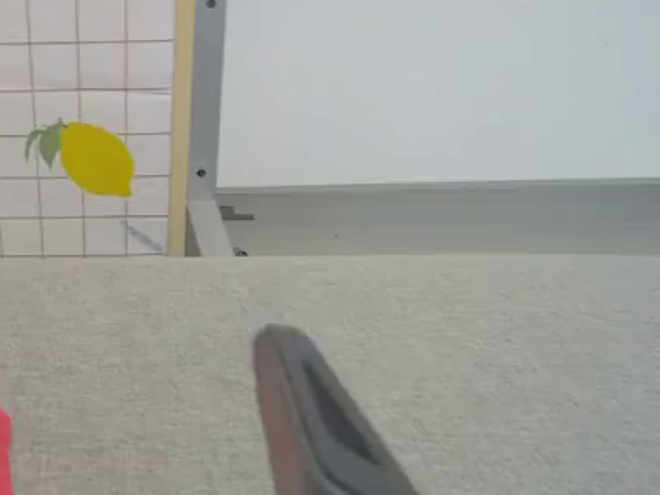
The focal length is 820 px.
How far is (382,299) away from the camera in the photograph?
388mm

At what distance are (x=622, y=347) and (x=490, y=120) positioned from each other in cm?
77.8

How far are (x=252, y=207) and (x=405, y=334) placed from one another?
2.580 ft

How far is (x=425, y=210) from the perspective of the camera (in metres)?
1.18

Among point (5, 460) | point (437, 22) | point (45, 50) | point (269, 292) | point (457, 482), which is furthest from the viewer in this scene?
point (437, 22)

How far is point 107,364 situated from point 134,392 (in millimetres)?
21

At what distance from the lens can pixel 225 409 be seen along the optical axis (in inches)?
11.76

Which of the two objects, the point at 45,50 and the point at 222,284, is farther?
the point at 45,50

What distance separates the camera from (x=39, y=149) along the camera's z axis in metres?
0.83

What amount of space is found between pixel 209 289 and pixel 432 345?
0.10 meters

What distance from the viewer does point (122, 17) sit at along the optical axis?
78.6cm

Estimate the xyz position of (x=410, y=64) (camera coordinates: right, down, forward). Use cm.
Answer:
(8.9, -21.7, 106.0)

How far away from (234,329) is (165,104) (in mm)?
538

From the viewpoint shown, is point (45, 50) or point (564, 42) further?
point (564, 42)

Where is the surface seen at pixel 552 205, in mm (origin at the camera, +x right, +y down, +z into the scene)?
(275, -52, 1214)

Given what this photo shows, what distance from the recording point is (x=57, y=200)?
2.837 ft

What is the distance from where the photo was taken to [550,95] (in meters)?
1.13

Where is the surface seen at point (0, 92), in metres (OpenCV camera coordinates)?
(-0.325, -0.161, 0.792)

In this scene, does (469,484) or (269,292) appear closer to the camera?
(469,484)

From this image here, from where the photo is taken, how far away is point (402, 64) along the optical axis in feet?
3.47

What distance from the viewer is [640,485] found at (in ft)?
0.99

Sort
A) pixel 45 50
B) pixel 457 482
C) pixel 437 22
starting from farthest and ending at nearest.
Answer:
pixel 437 22 > pixel 45 50 > pixel 457 482

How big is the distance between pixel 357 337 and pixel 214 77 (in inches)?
27.46
